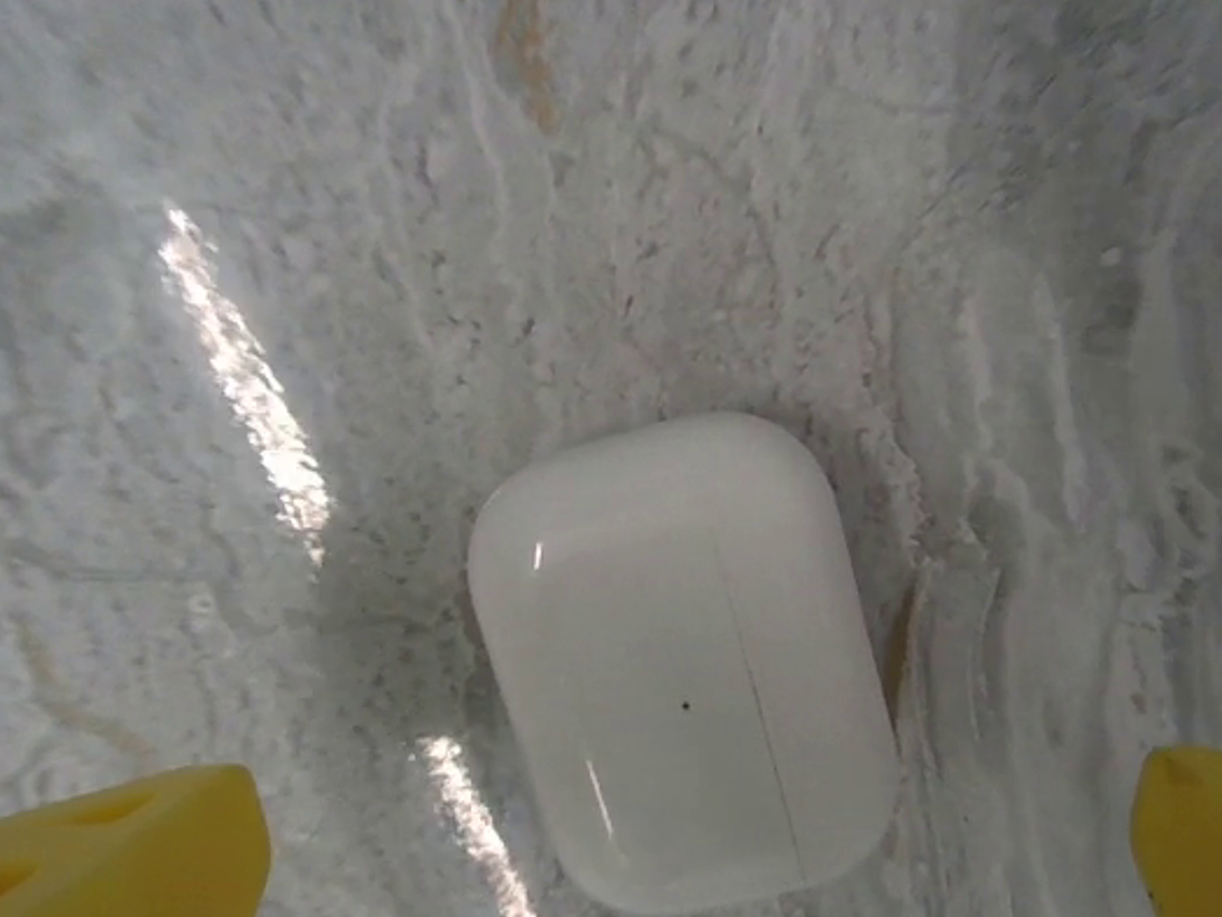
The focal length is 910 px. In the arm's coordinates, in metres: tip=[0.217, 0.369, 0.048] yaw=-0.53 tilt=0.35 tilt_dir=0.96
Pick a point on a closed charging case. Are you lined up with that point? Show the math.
Closed charging case: pixel (682, 663)
Spot straight below the gripper: (696, 744)
Offset right in the picture ≈ -0.001 m
Offset up in the picture ≈ 0.010 m
Picture right, in the arm's axes = (cos(yaw), sin(yaw)) = (cos(-0.53), sin(-0.53)) = (0.863, -0.506)
Picture up, in the arm's axes = (-sin(yaw), cos(yaw)) = (0.506, 0.863)
Move = offset right × picture right + offset up × picture up = -0.001 × (0.863, -0.506) + 0.010 × (0.506, 0.863) = (0.004, 0.009) m
New position = tip + move = (0.217, 0.369) + (0.004, 0.009) = (0.221, 0.378) m
Distance to move = √(0.004² + 0.009²) = 0.010 m
Lined up (within 0.02 m)? 0.010 < 0.02, so yes
